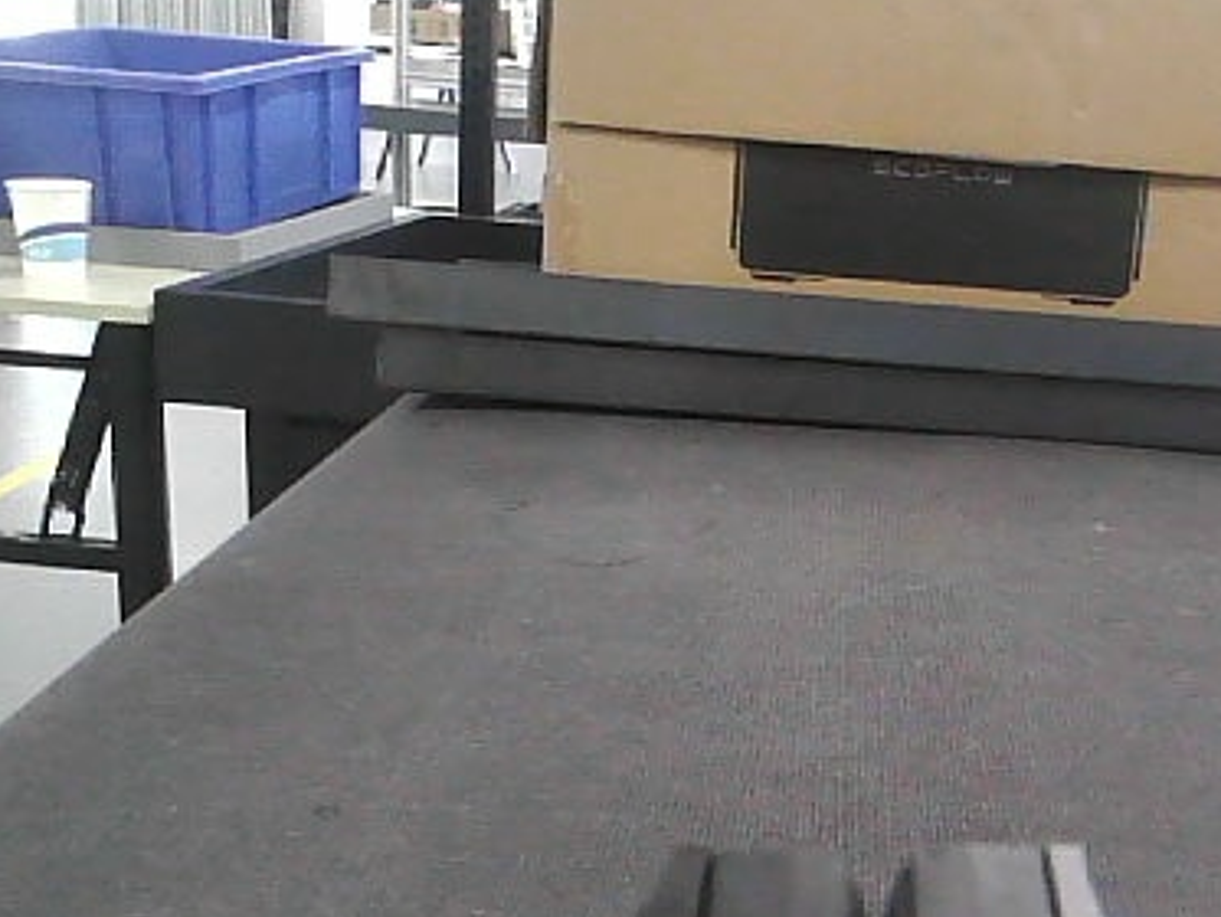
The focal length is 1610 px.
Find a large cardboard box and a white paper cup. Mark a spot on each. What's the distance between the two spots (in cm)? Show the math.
Large cardboard box: pixel (813, 106), depth ≈ 90.6 cm
White paper cup: pixel (50, 207), depth ≈ 135.5 cm
Difference in the image plane ≈ 64.6 cm
Depth difference = 135.5 − 90.6 = 44.9 cm
Straight-line distance = √(difference in the image plane² + depth difference²) = √(64.6² + 44.9²) = 78.7 cm
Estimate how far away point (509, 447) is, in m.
0.855
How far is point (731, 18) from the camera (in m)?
0.898
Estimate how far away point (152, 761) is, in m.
0.497
